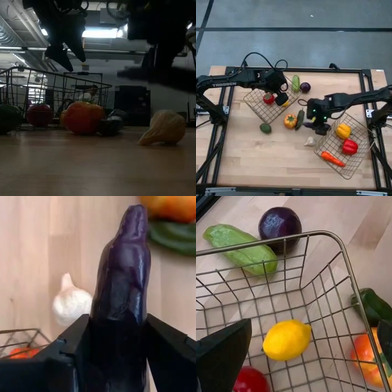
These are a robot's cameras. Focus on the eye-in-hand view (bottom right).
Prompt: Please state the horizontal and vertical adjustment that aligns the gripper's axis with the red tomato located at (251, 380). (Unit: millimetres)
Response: 71 left, then 115 down

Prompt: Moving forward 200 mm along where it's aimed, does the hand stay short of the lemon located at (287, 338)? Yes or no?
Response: No.

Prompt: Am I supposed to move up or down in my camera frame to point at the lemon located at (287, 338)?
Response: down

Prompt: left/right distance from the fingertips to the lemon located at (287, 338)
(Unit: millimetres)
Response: 28 left

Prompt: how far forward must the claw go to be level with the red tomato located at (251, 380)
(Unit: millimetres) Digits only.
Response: 69

